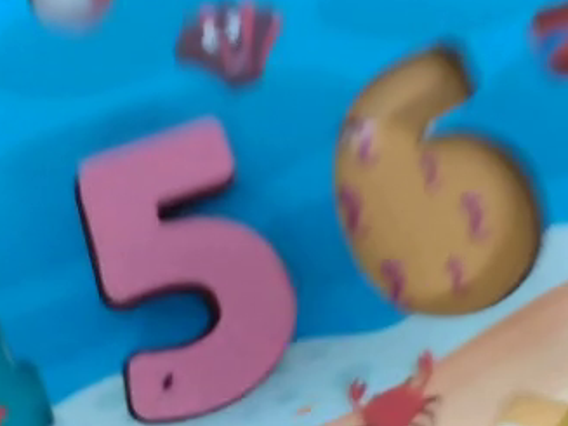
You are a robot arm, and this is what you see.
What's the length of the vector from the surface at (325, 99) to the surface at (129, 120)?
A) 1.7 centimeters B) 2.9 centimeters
B
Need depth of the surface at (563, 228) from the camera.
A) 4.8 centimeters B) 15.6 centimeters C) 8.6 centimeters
B
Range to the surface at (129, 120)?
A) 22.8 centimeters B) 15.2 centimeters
B
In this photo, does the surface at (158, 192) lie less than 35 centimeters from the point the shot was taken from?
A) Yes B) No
A
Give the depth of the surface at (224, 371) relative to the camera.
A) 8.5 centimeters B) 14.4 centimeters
B
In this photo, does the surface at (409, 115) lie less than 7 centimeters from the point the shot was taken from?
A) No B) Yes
A
